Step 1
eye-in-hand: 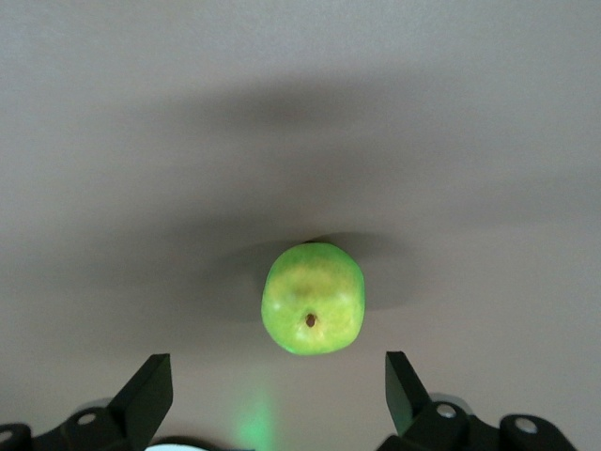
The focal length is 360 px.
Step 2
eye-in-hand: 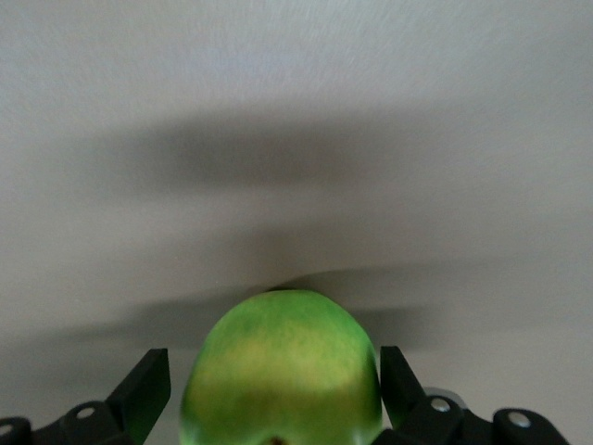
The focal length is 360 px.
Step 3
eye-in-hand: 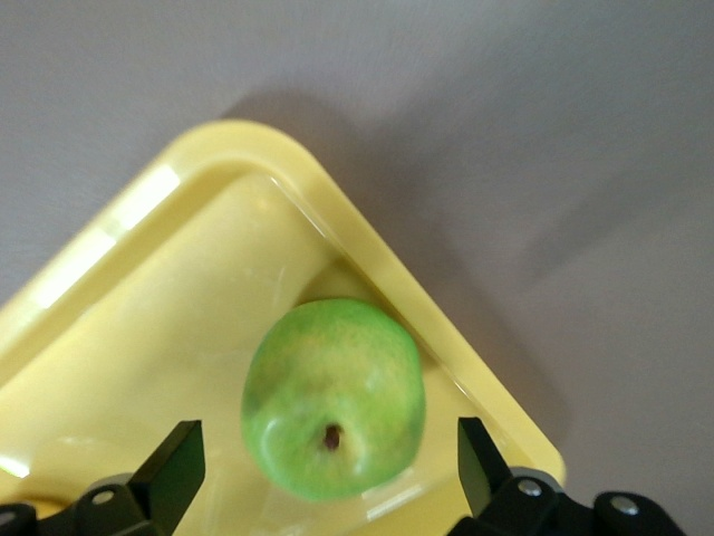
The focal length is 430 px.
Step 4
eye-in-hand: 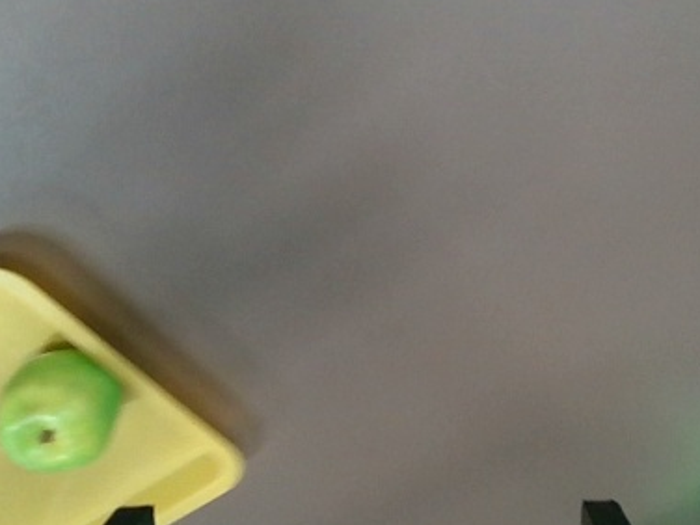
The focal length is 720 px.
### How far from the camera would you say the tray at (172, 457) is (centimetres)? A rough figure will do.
62 centimetres

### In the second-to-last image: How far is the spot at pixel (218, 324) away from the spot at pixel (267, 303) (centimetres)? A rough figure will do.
3 centimetres

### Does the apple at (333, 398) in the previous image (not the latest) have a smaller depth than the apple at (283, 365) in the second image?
no

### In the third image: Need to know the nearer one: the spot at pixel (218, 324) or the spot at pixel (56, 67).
the spot at pixel (56, 67)

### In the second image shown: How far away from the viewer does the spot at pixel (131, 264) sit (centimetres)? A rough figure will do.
17 centimetres

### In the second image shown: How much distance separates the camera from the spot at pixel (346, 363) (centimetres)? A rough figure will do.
13 centimetres

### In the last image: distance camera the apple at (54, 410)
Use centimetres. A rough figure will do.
50 centimetres

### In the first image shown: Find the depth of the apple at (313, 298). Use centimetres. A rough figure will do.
25 centimetres

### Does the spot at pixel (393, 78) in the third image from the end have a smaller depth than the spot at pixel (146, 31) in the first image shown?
yes

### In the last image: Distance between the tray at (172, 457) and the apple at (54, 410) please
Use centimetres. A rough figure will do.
14 centimetres

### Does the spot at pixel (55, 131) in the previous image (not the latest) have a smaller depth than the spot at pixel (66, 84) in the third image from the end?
no

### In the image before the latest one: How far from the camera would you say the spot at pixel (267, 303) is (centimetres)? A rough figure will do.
21 centimetres

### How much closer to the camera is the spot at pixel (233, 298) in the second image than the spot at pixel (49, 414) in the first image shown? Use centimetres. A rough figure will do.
28 centimetres

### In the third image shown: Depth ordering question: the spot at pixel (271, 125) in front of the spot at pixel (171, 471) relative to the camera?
no

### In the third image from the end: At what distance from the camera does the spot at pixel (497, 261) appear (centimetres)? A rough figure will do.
16 centimetres

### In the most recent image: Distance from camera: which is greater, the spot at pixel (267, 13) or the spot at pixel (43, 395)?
the spot at pixel (43, 395)

